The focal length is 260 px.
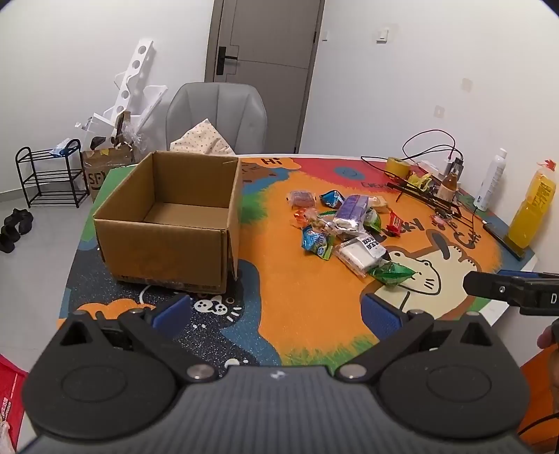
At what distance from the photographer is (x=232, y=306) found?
29.9 cm

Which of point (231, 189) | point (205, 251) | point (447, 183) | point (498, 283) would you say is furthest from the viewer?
point (447, 183)

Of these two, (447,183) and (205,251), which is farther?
(447,183)

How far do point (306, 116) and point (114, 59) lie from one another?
1.68 meters

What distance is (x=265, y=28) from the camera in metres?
1.56

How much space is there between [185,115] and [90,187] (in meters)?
1.10

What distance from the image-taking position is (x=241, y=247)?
38.8 centimetres

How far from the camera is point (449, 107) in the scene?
85.3 cm

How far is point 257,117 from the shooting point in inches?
43.80

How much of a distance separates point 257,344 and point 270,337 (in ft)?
0.06

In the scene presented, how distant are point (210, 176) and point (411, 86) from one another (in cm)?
118.5

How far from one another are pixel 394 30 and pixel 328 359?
5.195ft

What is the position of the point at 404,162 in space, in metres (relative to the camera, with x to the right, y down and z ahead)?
(0.408, -0.227, 0.745)

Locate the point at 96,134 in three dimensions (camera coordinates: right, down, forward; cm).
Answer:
(-124.8, -68.6, 138.5)

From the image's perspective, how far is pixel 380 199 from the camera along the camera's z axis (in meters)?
0.54

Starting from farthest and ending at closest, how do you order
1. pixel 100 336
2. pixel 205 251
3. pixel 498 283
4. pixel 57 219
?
1. pixel 57 219
2. pixel 205 251
3. pixel 498 283
4. pixel 100 336

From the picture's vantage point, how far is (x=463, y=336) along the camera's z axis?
0.07m

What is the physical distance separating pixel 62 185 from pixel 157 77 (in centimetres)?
118.9

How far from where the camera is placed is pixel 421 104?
3.286ft

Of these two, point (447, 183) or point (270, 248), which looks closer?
point (270, 248)

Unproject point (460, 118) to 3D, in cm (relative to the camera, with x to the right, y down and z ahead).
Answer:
(77.6, -48.8, 81.8)

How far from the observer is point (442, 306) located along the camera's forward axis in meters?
0.33

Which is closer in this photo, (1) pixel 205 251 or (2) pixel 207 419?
(2) pixel 207 419
